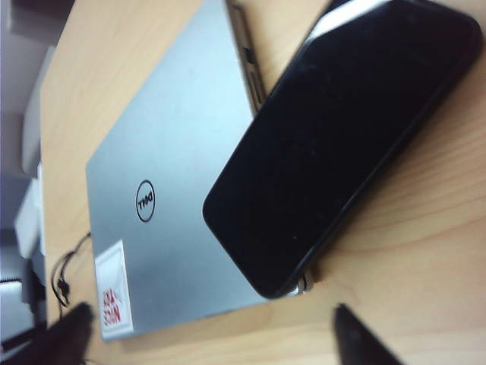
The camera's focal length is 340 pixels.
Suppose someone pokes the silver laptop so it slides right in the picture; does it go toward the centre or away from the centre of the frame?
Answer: toward the centre
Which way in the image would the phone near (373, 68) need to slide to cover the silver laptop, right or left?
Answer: left
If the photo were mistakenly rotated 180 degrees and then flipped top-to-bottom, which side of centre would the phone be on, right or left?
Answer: left
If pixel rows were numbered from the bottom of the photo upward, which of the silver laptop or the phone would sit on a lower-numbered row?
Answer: the silver laptop
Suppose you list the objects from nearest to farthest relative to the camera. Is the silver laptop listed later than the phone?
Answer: yes
